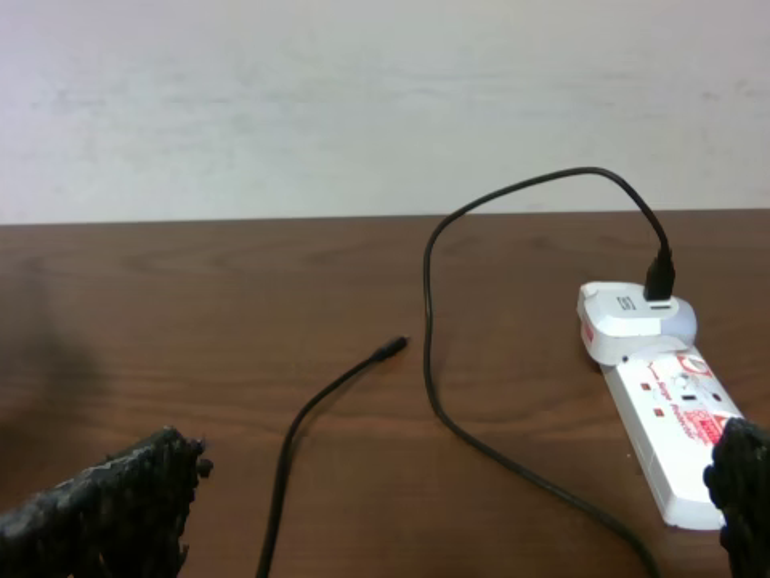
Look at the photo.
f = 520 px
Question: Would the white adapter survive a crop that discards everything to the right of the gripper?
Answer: no

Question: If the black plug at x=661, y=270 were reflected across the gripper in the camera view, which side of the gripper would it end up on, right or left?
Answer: left

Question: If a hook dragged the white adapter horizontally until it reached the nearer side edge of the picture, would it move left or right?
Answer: right

